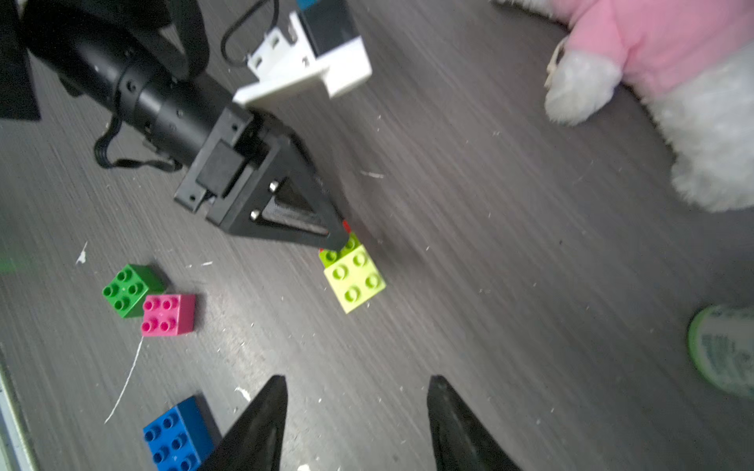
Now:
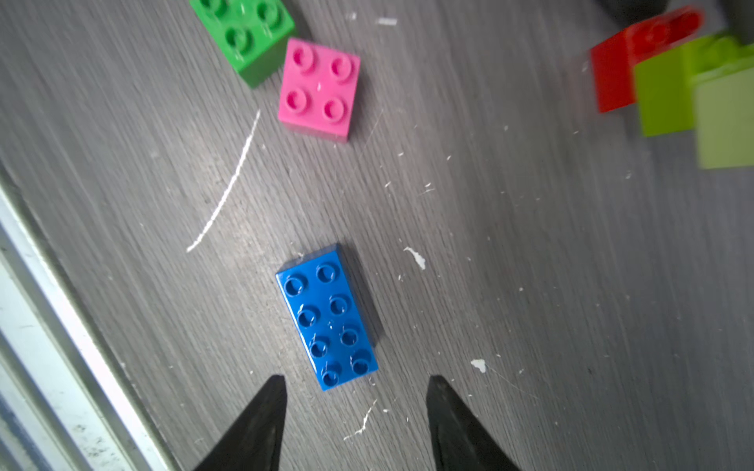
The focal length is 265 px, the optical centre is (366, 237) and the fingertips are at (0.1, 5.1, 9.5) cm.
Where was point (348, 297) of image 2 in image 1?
[185, 435]
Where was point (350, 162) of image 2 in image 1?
[196, 342]
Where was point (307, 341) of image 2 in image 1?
out of view
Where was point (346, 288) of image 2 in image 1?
[183, 429]
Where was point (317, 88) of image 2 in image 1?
[160, 315]
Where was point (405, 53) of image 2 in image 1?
[218, 275]
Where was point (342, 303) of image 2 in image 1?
[179, 441]
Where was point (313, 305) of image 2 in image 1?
[165, 445]
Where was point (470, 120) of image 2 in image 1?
[260, 300]
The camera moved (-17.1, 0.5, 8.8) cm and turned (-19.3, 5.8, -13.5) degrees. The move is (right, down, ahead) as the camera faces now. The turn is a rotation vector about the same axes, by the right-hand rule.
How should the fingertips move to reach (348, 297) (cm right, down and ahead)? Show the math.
Same point in image 1: (185, 435)
Lens distortion: small
Corrected for the turn = (185, 435) rotated by (19.3, -5.8, 13.5) degrees = (144, 286)
Disparity in x = 144 - 348 = -204 px
Pixels from centre = 144 - 366 = -222 px
Depth = (focal length · move right - pixels from centre · move ahead) / disparity = (265 · (-17.1) - (-222) · 8.8) / (-204) = (-4531.5 - (-1953.6)) / (-204) = -2577.9 / (-204) = 12.6 cm
Right of the camera ≈ -0.9 cm
Down from the camera ≈ 2.7 cm
From the fingertips = (right, down, depth) - fingertips = (-0.9, 2.7, 12.6) - (0.1, 5.1, 9.5) = (-1.0, -2.4, 3.1) cm
Would the fingertips close on that exact spot? no
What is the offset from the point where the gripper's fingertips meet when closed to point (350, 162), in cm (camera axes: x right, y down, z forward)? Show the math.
Same point in image 1: (196, 342)
Lens distortion: small
Corrected for the turn = (196, 342) rotated by (19.3, -5.8, 13.5) degrees = (155, 207)
Disparity in x = 155 - 350 = -195 px
Pixels from centre = 155 - 366 = -211 px
Depth = (focal length · move right - pixels from centre · move ahead) / disparity = (265 · (-17.1) - (-211) · 8.8) / (-195) = (-4531.5 - (-1856.8)) / (-195) = -2674.7 / (-195) = 13.7 cm
Right of the camera ≈ -0.8 cm
Down from the camera ≈ -3.6 cm
From the fingertips = (right, down, depth) - fingertips = (-0.8, -3.6, 13.7) - (0.1, 5.1, 9.5) = (-0.9, -8.7, 4.2) cm
Would the fingertips close on that exact spot? no
